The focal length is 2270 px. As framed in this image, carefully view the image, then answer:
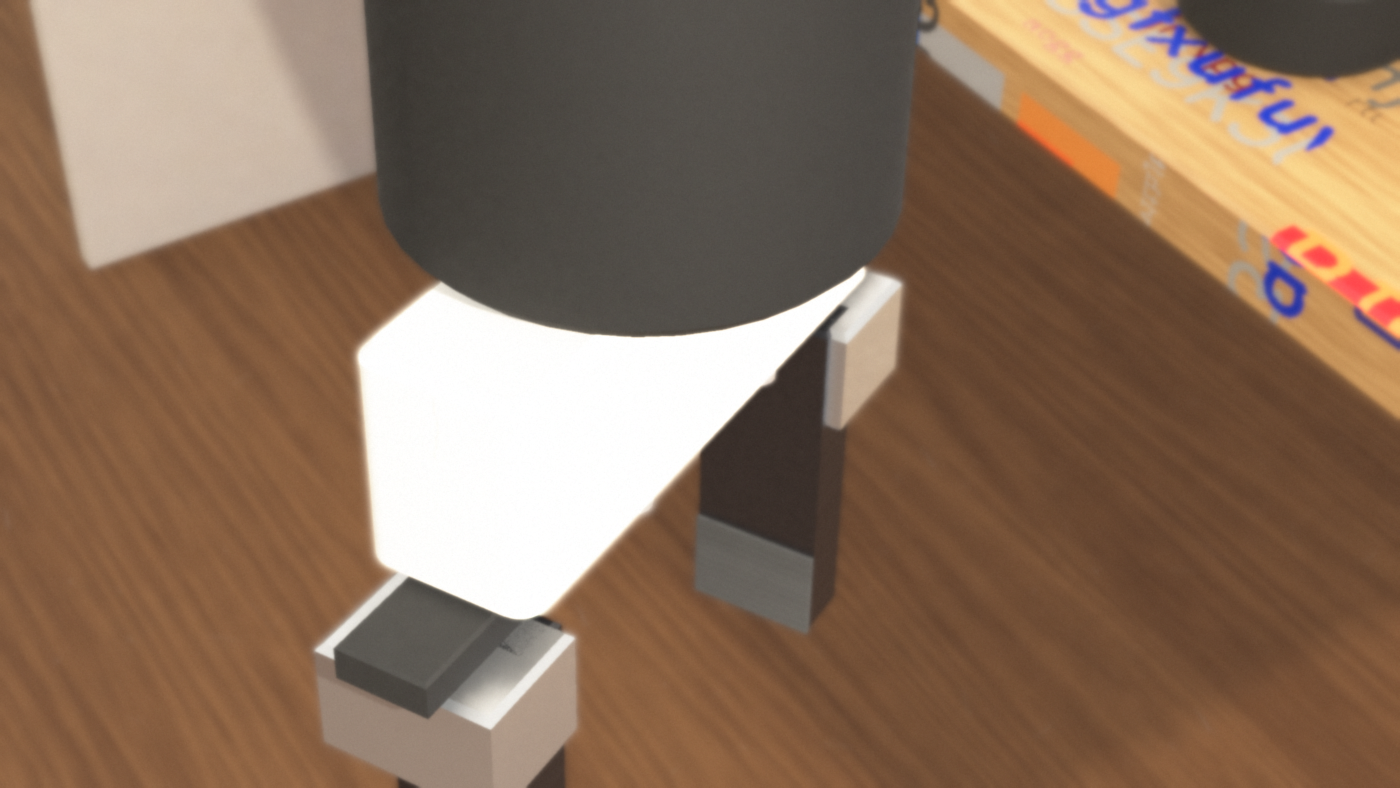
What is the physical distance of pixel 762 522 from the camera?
0.373 meters

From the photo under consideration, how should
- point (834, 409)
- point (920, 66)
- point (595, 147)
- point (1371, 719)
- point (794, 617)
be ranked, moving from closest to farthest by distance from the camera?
point (595, 147)
point (834, 409)
point (794, 617)
point (1371, 719)
point (920, 66)

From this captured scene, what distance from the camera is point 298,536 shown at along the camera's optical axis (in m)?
1.751

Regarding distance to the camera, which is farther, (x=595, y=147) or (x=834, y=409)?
(x=834, y=409)

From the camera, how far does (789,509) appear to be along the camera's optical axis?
36.9cm

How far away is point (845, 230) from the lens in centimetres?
27.5

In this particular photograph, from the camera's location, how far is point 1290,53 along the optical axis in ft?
2.363

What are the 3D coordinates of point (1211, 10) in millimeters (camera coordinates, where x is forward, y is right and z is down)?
(730, 164, -123)

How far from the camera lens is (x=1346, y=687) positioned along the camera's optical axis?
1.656 m

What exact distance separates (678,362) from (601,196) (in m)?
0.041

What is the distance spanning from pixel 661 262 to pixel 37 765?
141.8 centimetres

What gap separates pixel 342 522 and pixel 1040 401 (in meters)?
0.580

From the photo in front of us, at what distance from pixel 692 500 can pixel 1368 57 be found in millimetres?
1106

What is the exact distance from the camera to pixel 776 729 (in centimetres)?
161.6

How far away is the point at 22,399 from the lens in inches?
73.34

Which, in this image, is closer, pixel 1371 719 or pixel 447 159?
pixel 447 159

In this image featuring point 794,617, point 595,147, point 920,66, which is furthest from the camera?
point 920,66

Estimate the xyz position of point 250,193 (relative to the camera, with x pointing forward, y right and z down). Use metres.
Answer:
(2.042, -0.404, -0.180)

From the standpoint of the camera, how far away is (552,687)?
290 mm

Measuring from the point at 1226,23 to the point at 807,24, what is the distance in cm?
50.6

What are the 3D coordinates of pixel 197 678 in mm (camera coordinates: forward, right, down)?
(1642, -363, 205)

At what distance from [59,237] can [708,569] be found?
1.745 m
